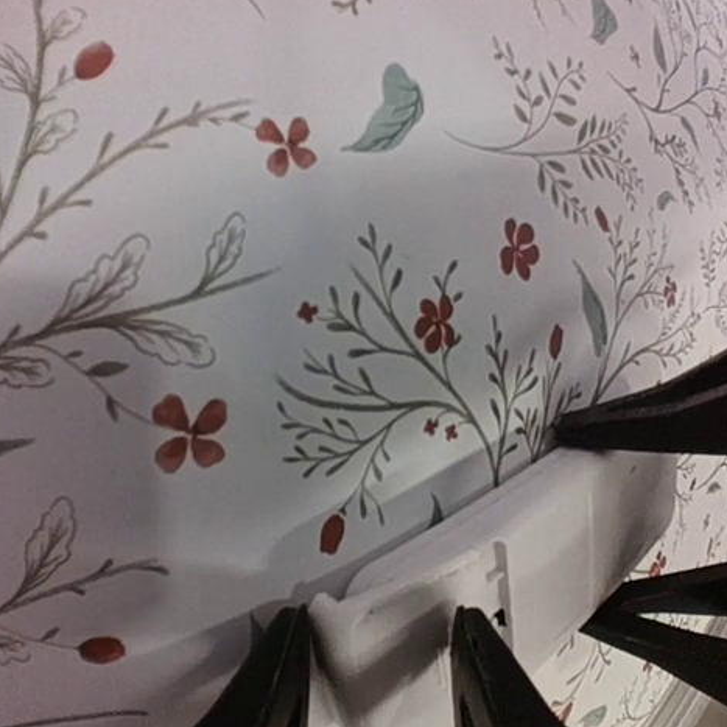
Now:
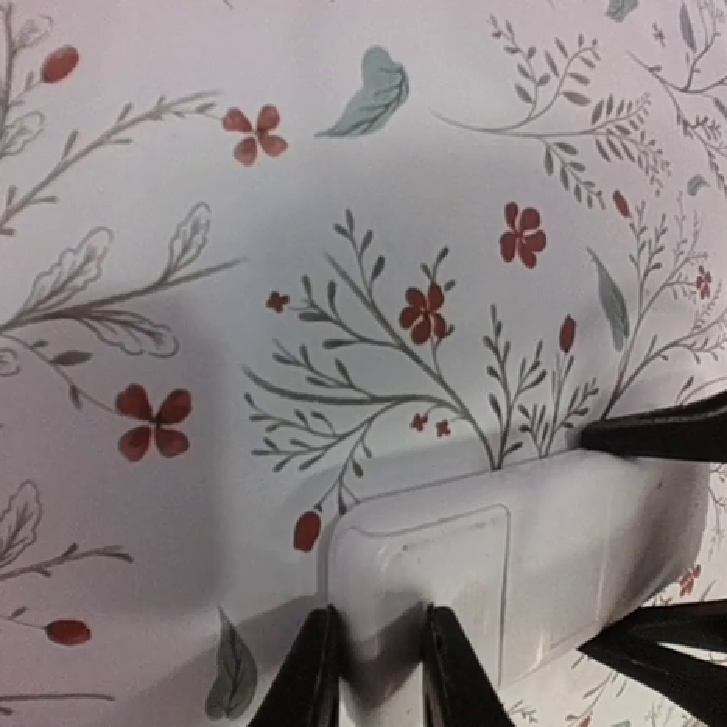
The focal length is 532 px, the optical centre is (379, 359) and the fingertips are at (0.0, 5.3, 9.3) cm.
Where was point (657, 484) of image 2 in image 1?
[631, 469]
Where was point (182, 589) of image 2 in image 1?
[217, 599]
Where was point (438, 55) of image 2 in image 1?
[448, 74]
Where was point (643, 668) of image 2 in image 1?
[637, 644]
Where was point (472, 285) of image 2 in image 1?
[476, 296]
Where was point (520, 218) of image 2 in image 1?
[517, 233]
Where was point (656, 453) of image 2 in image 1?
[630, 447]
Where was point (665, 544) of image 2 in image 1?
[642, 527]
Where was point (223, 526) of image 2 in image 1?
[255, 534]
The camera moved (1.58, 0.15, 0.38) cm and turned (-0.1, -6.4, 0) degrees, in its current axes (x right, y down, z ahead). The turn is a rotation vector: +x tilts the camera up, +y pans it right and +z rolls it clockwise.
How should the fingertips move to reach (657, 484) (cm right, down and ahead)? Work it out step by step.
Match in image 1: (631, 469)
Lens distortion: significant, but it mostly cancels in the depth
Without the rotation = (631, 469) rotated by (0.1, 6.4, 0) degrees = (708, 475)
Shift in x = 708 - 657 = 51 px
Pixels from centre = 708 - 379 = 329 px
Depth = (focal length * move right - pixels from centre * move ahead) / shift = (532 * 1.58 - 329 * 0.38) / 51 = (840.56 - 125.02) / 51 = 715.54 / 51 = 14.0 cm
Right of the camera ≈ 8.2 cm
Down from the camera ≈ 3.7 cm
Offset = (right, down, depth) - fingertips = (8.2, 3.7, 14.0) - (0.0, 5.3, 9.3) = (8.2, -1.6, 4.7) cm
Is that point where the fingertips would close? no
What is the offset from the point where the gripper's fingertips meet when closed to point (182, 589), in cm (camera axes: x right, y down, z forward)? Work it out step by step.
Match in image 1: (217, 599)
Lens distortion: significant, but it mostly cancels in the depth
Without the rotation = (217, 599) rotated by (0.1, 6.4, 0) degrees = (280, 591)
Shift in x = 280 - 182 = 98 px
Pixels from centre = 280 - 379 = -99 px
Depth = (focal length * move right - pixels from centre * move ahead) / shift = (532 * 1.58 - (-99) * 0.38) / 98 = (840.56 - (-37.62)) / 98 = 878.18 / 98 = 9.0 cm
Right of the camera ≈ -3.7 cm
Down from the camera ≈ 4.4 cm
Offset = (right, down, depth) - fingertips = (-3.7, 4.4, 9.0) - (0.0, 5.3, 9.3) = (-3.7, -0.9, -0.3) cm
Is that point where the fingertips would close? maybe
